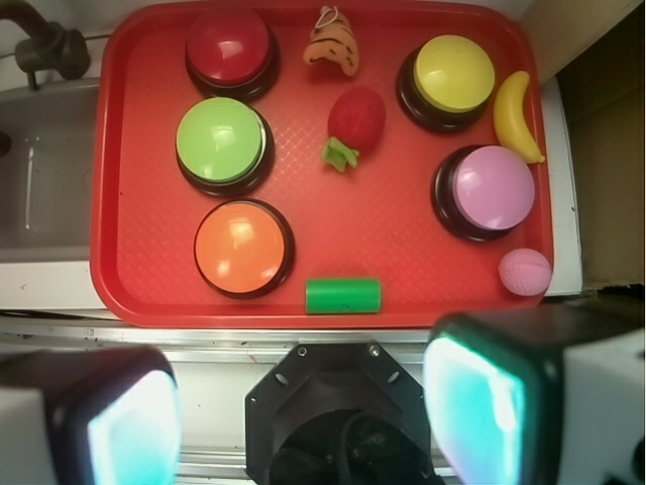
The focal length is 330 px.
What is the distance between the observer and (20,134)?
0.317 metres

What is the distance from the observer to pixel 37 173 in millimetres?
317

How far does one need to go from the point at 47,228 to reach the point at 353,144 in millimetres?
303

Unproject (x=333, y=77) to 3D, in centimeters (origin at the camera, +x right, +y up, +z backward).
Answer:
(2.6, 16.1, -31.2)

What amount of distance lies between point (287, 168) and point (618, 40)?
13.08 inches

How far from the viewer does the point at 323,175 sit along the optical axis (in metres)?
0.303

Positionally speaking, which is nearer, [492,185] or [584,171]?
[492,185]

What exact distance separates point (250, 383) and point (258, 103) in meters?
0.254

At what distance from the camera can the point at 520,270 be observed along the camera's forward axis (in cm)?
27.0

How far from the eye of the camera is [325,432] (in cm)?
20.3

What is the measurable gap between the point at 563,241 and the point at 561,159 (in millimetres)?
83

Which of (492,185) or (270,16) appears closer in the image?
(492,185)

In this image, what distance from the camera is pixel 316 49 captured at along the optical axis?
27.7 centimetres

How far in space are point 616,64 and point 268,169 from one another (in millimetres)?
342

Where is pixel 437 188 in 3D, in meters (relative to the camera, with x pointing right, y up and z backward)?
(0.116, 0.052, -0.293)

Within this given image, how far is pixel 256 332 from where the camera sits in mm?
291

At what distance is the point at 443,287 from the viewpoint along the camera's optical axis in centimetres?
29.7

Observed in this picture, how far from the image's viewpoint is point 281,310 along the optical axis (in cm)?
29.1

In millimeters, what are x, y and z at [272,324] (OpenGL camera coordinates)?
(-30, -67, -286)

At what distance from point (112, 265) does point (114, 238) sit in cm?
2.4
